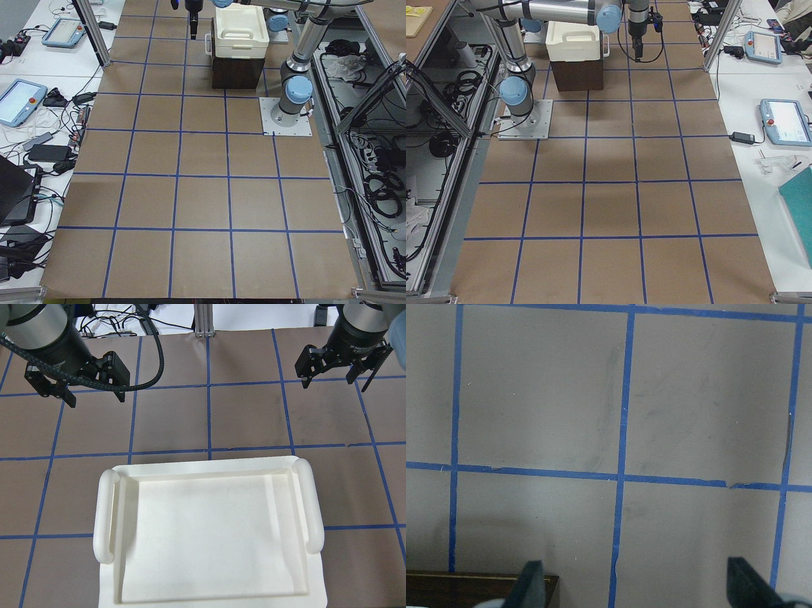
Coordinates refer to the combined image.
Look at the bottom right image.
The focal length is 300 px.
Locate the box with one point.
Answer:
[479,585]

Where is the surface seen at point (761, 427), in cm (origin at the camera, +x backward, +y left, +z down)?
(-42.8, -21.7, -4.0)

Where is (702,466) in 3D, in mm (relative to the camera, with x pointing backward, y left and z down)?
(-434, -135, 16)

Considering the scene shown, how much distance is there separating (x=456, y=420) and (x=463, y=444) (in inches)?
1.38

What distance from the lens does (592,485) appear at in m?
0.439

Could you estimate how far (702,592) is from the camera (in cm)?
44.9

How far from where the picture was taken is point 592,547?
0.447 metres

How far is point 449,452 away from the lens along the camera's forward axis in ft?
1.441

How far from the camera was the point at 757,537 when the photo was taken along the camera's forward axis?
44.1cm

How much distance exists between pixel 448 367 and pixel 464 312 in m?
0.080

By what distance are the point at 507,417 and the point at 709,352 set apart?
0.986 feet

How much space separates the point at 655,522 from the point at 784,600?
22.7 cm

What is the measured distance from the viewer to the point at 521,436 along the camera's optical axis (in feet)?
1.429

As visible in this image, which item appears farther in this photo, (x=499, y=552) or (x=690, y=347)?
(x=499, y=552)

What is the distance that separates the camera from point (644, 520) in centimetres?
44.2

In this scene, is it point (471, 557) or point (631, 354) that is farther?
point (471, 557)

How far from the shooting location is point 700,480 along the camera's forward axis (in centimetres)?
43.6
